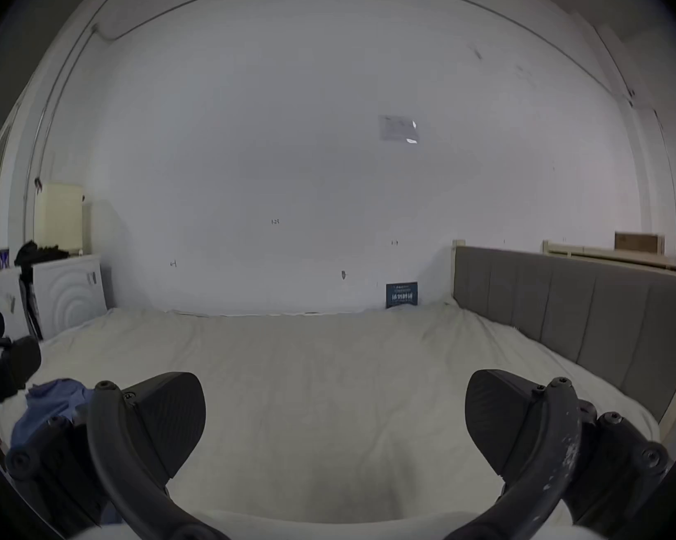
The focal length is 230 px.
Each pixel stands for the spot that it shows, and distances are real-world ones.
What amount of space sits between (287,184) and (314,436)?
1.078m

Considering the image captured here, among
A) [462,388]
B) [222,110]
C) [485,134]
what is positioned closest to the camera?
[462,388]

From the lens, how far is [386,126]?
1.096 meters

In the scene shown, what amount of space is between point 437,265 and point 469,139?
0.805 metres

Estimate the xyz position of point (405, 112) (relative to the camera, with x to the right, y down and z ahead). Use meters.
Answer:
(0.384, -0.889, 1.085)

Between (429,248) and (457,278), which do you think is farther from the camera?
(429,248)

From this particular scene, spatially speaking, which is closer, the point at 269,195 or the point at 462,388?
the point at 462,388

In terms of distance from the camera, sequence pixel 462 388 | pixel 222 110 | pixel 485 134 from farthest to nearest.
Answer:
pixel 485 134 → pixel 222 110 → pixel 462 388

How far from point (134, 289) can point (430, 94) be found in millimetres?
2229

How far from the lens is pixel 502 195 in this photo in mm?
1179

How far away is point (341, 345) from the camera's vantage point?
2.511ft

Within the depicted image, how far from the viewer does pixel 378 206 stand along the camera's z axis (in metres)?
1.157

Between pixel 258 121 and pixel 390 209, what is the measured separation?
867mm

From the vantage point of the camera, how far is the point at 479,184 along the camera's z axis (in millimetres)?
1163

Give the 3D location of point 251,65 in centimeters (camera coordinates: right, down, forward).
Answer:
(-52.7, -123.0, 98.1)

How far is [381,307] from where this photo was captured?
122.9 centimetres

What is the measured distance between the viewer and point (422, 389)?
492mm

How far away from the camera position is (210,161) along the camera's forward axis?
42.08 inches

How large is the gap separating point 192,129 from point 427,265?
1567mm

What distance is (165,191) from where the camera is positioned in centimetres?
107.2

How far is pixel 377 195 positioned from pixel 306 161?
1.328 feet

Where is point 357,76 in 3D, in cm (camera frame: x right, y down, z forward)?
(11.5, -111.0, 103.7)

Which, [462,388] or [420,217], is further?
[420,217]
